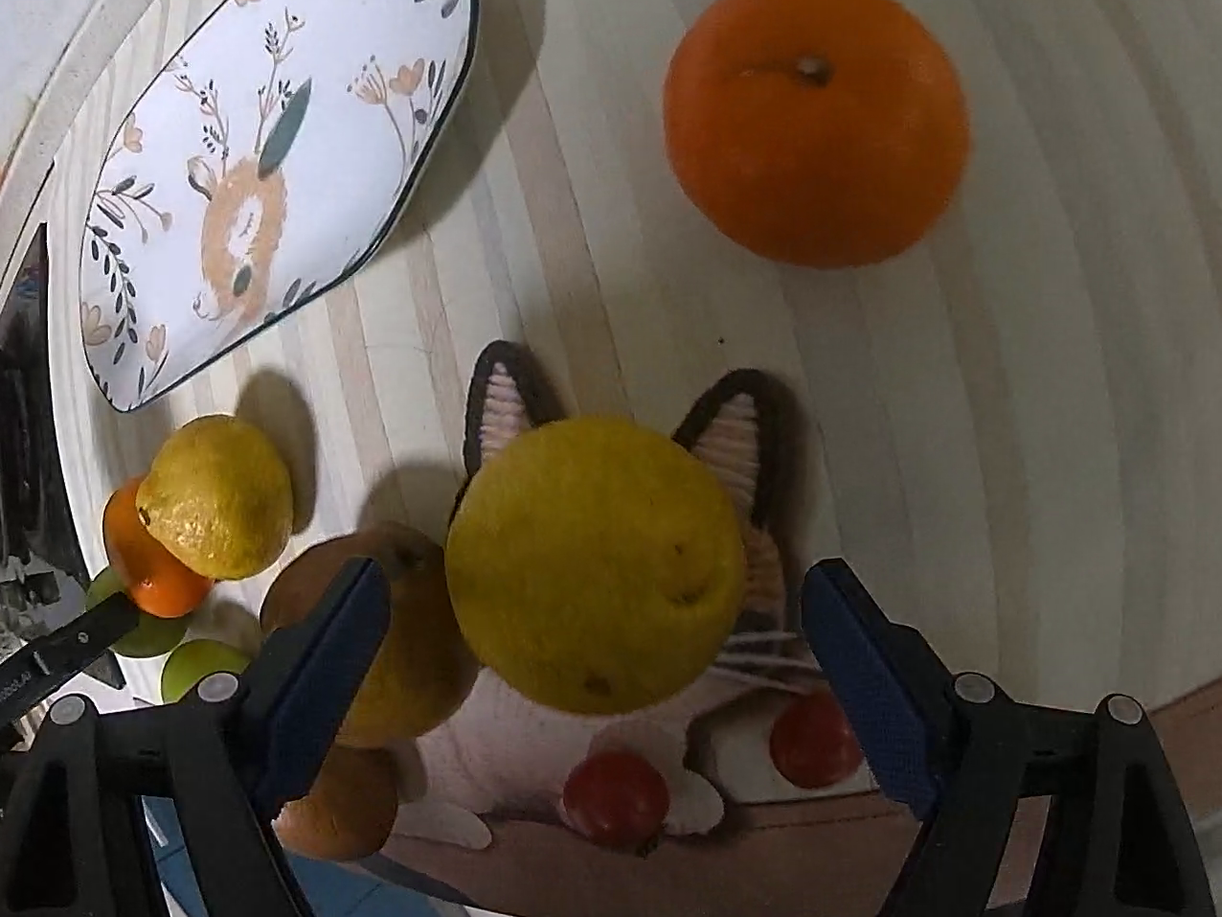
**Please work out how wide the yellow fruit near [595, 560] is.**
5.8 centimetres

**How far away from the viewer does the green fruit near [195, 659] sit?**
19.8 centimetres

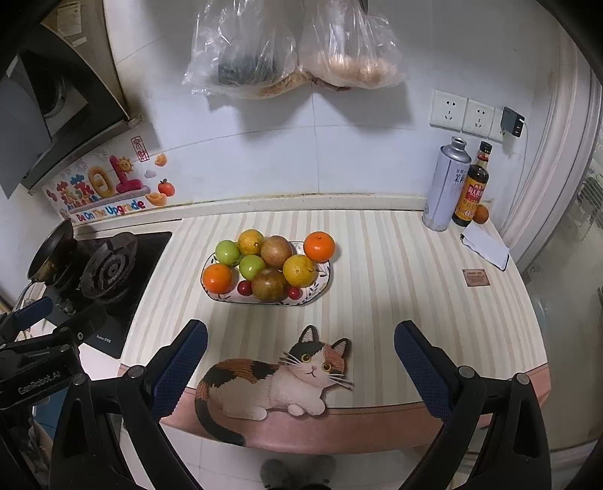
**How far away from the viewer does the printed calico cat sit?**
35.0 centimetres

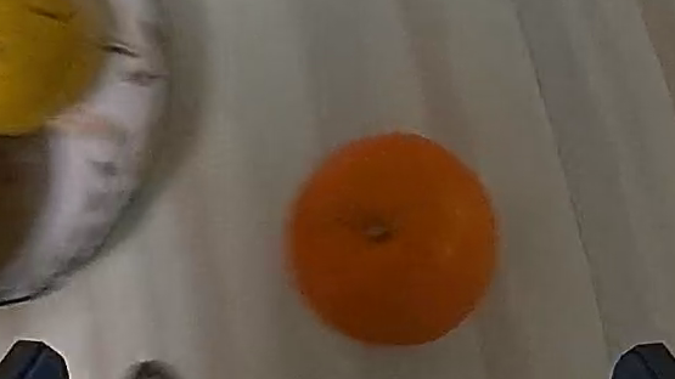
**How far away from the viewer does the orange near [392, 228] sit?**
20.3 centimetres

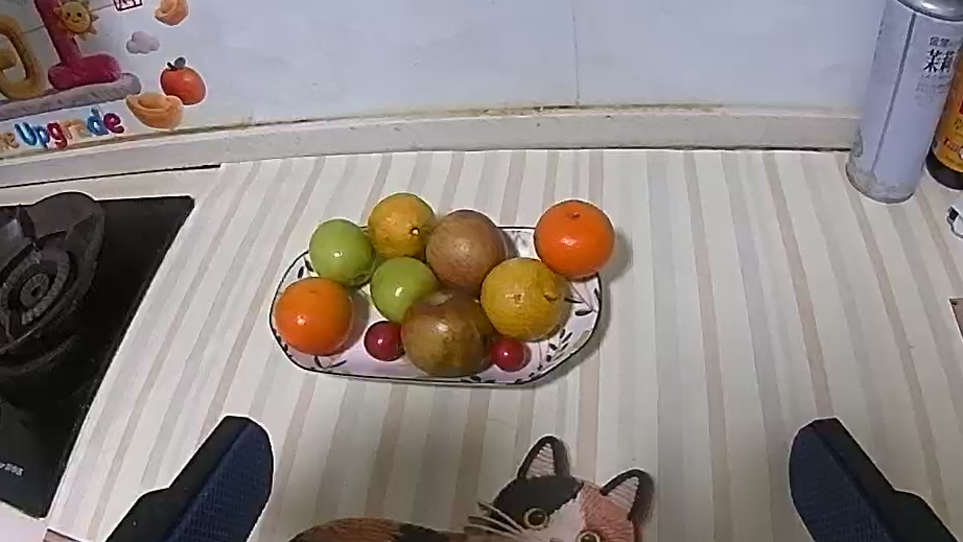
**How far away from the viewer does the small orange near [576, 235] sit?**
48.5 centimetres

